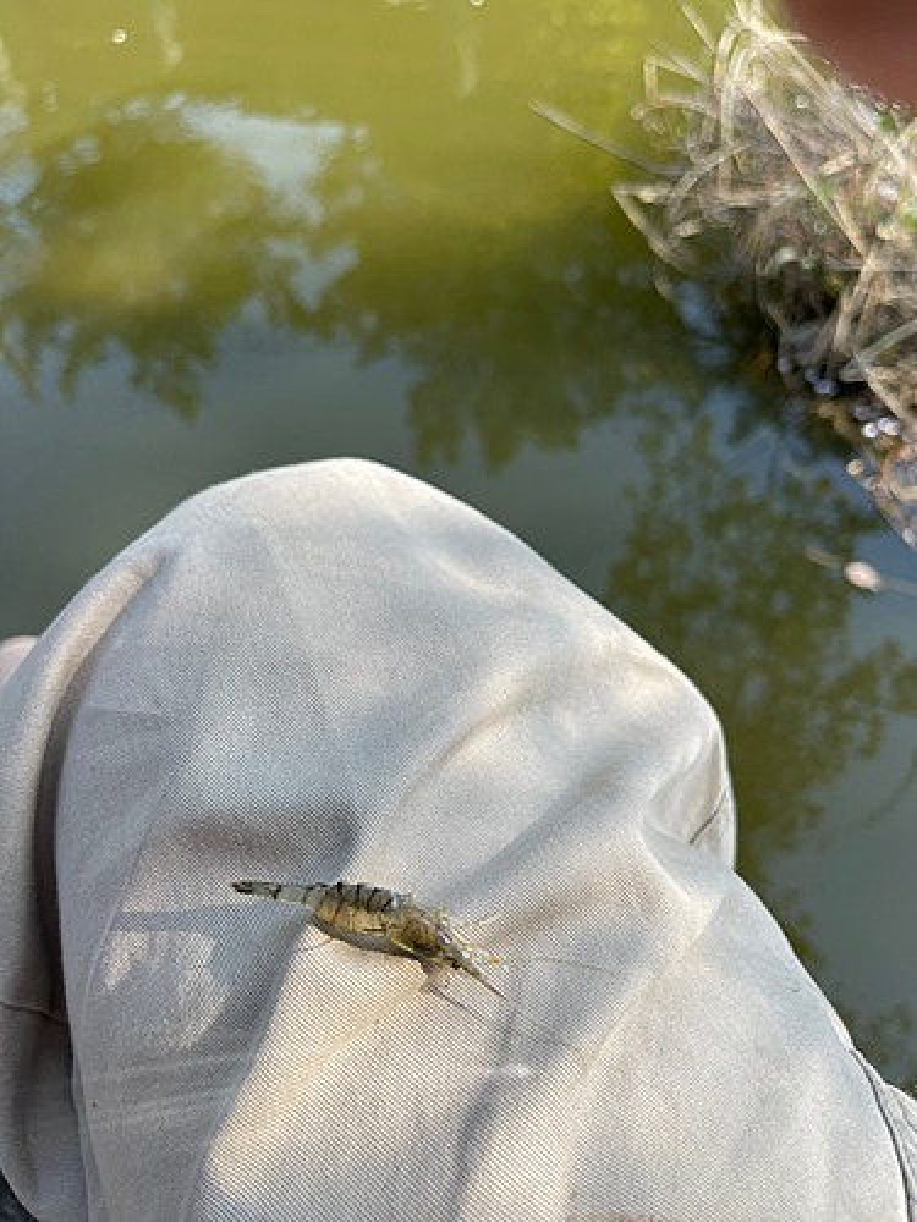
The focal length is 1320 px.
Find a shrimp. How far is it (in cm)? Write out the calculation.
Location: (392, 927)
Edges: (231, 883), (583, 1057)
Span in pixels = √((583 - 231)² + (1057 - 883)²) = 393 px
Actual span ≈ 7.5 cm
Depth = focal length · actual span / span in pixels = 1320 · 7.5 / 393 = 25.2 cm
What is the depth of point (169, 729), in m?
0.284
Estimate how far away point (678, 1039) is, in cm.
26.5
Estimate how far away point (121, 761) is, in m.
0.282
